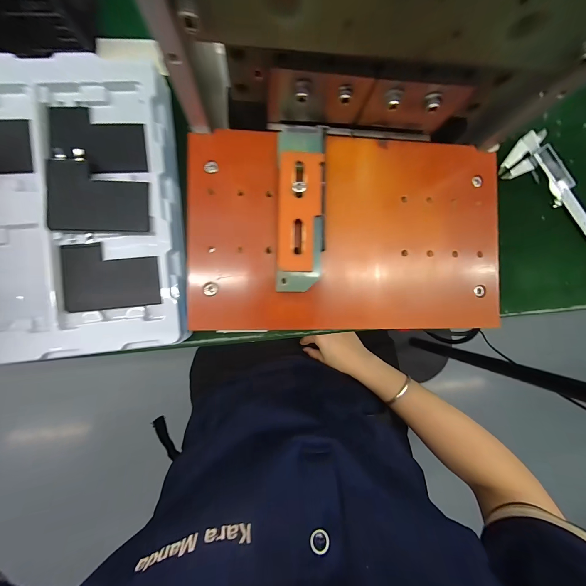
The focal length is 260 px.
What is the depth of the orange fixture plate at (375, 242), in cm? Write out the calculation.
Opposite edges: (187, 231), (499, 231)
True size ≈ 22.2 cm
Apparent size = 499 - 187 = 312 px
Distance from the camera = focal length · true size / apparent size = 260 · 22.2 / 312 = 18.5 cm
